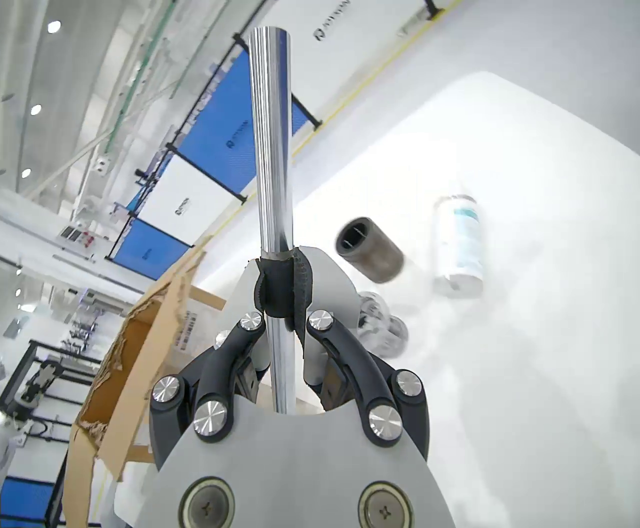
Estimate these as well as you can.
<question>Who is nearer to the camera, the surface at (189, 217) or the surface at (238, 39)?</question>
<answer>Of the surface at (189, 217) and the surface at (238, 39), nearest the camera position is the surface at (238, 39).</answer>
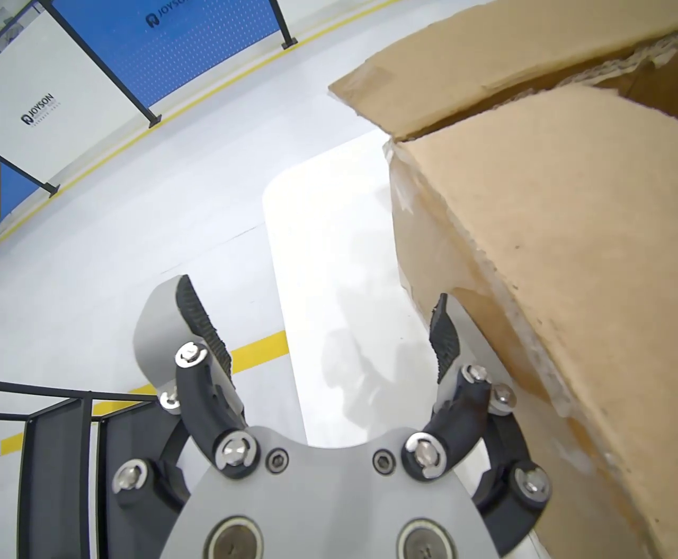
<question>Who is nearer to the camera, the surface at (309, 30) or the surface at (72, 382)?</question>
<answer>Of the surface at (309, 30) and the surface at (72, 382), nearest the camera position is the surface at (72, 382).</answer>
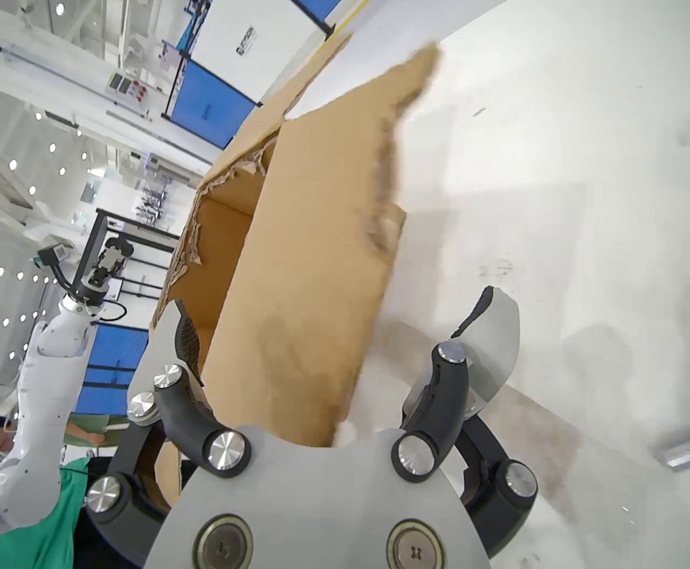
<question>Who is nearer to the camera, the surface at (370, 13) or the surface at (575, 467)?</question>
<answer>Of the surface at (370, 13) and the surface at (575, 467), nearest the camera position is the surface at (575, 467).</answer>
